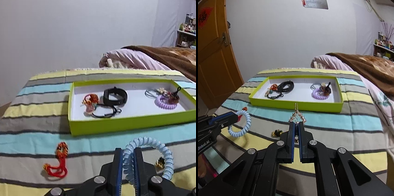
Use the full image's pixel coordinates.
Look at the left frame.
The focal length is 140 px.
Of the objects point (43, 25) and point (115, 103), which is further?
point (43, 25)

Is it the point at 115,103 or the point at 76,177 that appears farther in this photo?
the point at 115,103

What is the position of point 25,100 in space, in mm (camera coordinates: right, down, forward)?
(-196, 1, 342)

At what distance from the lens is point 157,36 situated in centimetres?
180.4

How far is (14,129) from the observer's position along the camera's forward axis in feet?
0.817

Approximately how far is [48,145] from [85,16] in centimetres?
129.6

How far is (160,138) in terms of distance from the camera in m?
0.222

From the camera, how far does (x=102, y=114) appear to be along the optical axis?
28.1 centimetres

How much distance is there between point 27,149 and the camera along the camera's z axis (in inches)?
8.29

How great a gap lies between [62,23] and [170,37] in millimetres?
1747

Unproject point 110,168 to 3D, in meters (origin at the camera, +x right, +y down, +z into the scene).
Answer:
(0.007, 0.046, 0.085)

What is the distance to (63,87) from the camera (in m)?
0.397

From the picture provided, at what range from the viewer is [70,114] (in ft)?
0.809

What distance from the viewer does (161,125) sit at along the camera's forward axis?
245 millimetres

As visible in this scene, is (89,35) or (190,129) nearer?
(190,129)

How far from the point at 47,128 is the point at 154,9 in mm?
1971

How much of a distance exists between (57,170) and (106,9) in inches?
58.24
